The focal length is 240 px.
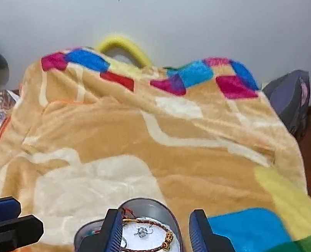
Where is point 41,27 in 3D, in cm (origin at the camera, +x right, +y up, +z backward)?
(-77.5, 71.1, -141.0)

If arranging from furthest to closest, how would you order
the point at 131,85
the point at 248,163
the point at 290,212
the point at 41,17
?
the point at 41,17, the point at 131,85, the point at 248,163, the point at 290,212

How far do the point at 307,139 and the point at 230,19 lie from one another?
0.90m

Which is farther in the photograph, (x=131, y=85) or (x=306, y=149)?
(x=306, y=149)

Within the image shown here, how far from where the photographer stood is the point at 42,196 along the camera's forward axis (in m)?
0.28

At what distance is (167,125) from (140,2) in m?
1.19

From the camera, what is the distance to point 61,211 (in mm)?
267

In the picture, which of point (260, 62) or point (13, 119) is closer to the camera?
point (13, 119)

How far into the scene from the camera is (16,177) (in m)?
0.31

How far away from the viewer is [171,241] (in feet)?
0.66

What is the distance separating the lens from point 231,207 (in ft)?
0.83

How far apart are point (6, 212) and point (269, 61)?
5.297 ft

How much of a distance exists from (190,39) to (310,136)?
1000 millimetres

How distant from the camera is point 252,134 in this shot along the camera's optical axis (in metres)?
0.52

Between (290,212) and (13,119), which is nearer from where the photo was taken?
(290,212)

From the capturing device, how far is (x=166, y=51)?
1465mm

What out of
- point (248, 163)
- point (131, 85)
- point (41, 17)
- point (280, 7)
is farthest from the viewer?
point (41, 17)

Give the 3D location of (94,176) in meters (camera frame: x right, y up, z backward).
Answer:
(-0.086, -0.070, -0.320)

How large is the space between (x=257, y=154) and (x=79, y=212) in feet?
1.04

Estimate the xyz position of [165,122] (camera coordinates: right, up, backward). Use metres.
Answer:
(0.018, 0.005, -0.405)

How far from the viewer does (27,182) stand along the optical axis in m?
0.30

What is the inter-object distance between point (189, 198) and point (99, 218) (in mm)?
110

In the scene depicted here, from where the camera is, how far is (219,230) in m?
0.23
